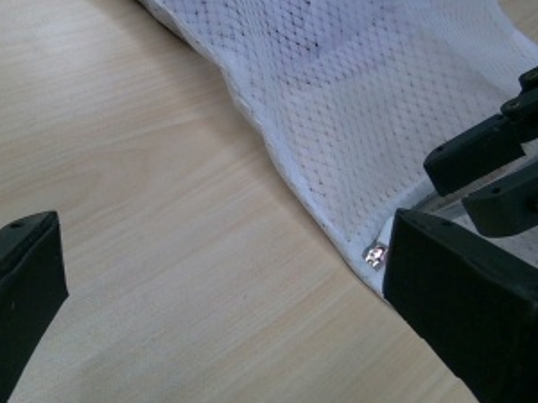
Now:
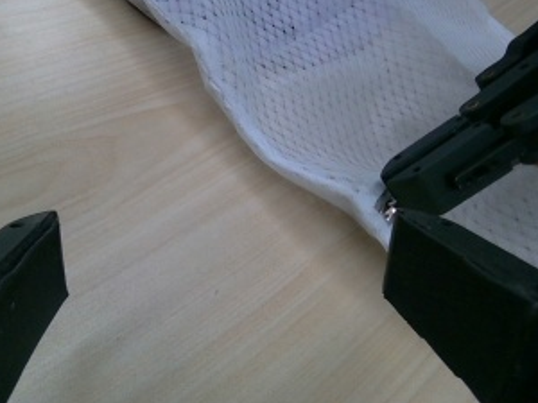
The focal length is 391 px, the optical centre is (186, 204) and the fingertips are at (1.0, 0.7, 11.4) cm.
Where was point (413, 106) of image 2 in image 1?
[439, 117]
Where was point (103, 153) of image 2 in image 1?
[137, 165]
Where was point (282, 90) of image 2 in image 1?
[307, 104]
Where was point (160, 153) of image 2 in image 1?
[191, 164]
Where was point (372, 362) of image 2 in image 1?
[397, 368]
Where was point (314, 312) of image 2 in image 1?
[340, 318]
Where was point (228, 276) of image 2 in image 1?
[256, 282]
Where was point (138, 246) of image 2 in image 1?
[171, 252]
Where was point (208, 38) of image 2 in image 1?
[237, 57]
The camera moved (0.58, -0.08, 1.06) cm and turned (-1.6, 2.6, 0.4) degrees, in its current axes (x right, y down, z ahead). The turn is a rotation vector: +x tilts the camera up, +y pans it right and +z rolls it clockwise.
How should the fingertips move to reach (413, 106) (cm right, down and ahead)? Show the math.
In image 1: (439, 117)
Lens distortion: small
Corrected for the turn = (439, 117) rotated by (1.6, -2.6, -0.4) degrees = (415, 106)
Disparity in x = 415 - 413 = 2 px, too small to triangulate
Depth ≈ 23.7 cm
Right of the camera ≈ 13.9 cm
Down from the camera ≈ -6.0 cm
Offset = (right, down, depth) - fingertips = (13.9, -6.0, 23.7) - (1.0, 0.7, 11.4) = (12.9, -6.7, 12.3) cm
Between the fingers? no
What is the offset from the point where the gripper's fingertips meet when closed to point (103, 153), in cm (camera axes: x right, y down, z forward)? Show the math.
In image 1: (137, 165)
Lens distortion: small
Corrected for the turn = (137, 165) rotated by (1.6, -2.6, -0.4) degrees = (118, 154)
Disparity in x = 118 - 103 = 15 px
Pixels from centre = 118 - 186 = -68 px
Depth = (focal length · move right - pixels from centre · move ahead) / disparity = (391 · 0.58 - (-68) · 1.06) / 15 = (226.78 - (-72.08)) / 15 = 298.86 / 15 = 19.9 cm
Right of the camera = (x - centre x) · depth / focal length = (103 - 186) · 19.9 / 391 = -4.2 cm
Down from the camera = (y - centre y) · depth / focal length = (153 - 204) · 19.9 / 391 = -2.6 cm
Offset = (right, down, depth) - fingertips = (-4.2, -2.6, 19.9) - (1.0, 0.7, 11.4) = (-5.2, -3.3, 8.5) cm
Between the fingers? no
